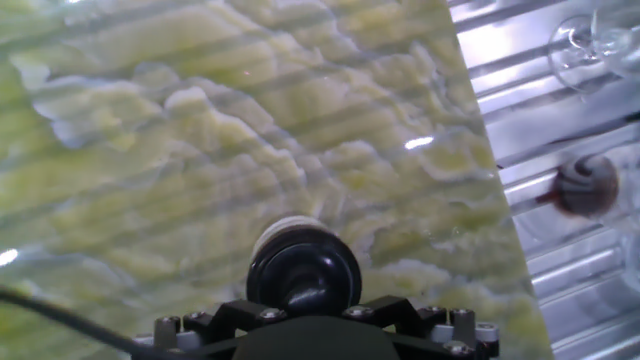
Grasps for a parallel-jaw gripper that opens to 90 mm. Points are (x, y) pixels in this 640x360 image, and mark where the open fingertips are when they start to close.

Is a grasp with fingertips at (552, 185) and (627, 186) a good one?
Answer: Yes

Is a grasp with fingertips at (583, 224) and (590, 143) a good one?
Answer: Yes

